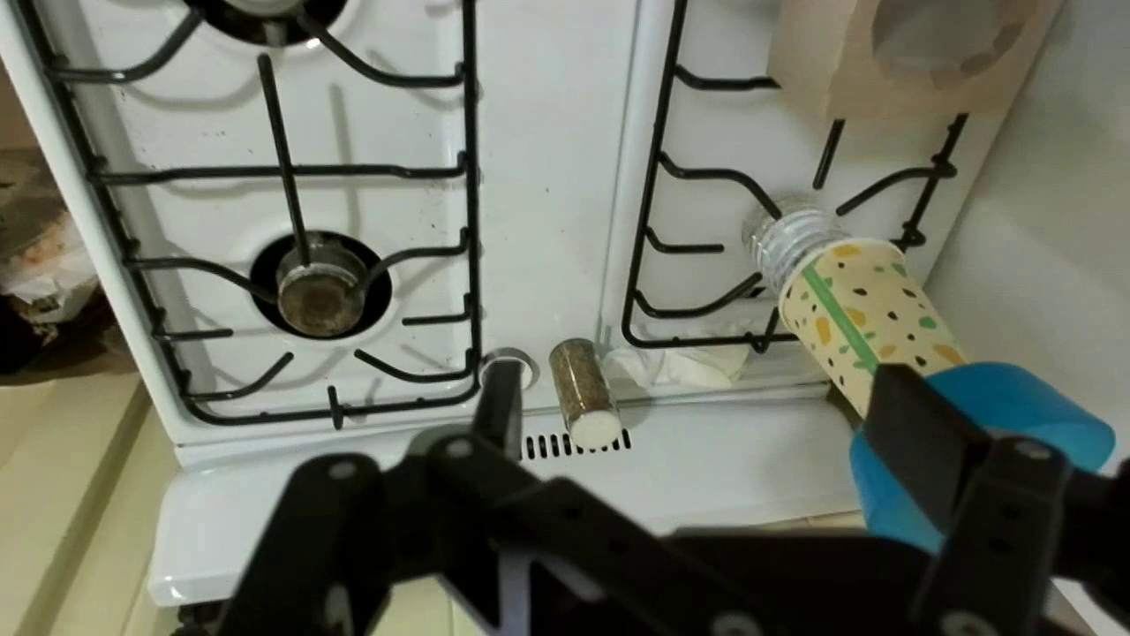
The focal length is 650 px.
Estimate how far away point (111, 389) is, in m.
0.698
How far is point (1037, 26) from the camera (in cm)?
32.0
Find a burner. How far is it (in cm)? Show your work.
Pixel: (320, 312)
Endpoints: (313, 233), (330, 338)
Size in pixels = √((330 − 313)² + (338 − 233)²) = 106 px
Actual size ≈ 8.1 cm
Depth = focal length × actual size / size in pixels = 650 × 8.1 / 106 = 49.7 cm
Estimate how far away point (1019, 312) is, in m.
0.501
